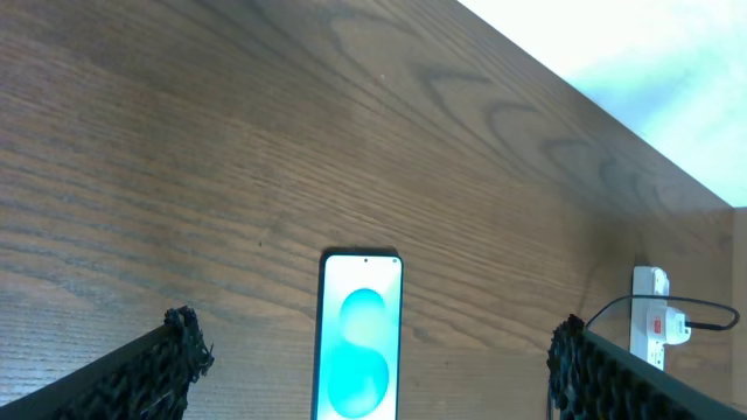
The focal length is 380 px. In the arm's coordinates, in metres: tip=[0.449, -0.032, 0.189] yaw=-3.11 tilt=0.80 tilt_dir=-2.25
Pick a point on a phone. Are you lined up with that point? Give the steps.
Phone: pixel (360, 336)
Where the gripper would land, going straight down: (215, 287)
Error right in the picture ≈ 0.109 m
Error up in the picture ≈ -0.041 m
Picture right, in the arm's axes = (cos(yaw), sin(yaw)) = (cos(-3.11), sin(-3.11)) = (-1.000, -0.032)
Picture up, in the arm's axes = (-sin(yaw), cos(yaw)) = (0.032, -1.000)
Move = error right × picture right + error up × picture up = 0.109 × (-1.000, -0.032) + (-0.041) × (0.032, -1.000) = (-0.110, 0.038) m
New position = tip + move = (0.449, -0.032) + (-0.110, 0.038) = (0.339, 0.006) m
Length of the move = √((-0.110)² + 0.038²) = 0.116 m
Lined up (within 0.02 m)? 0.116 ≥ 0.02, so no
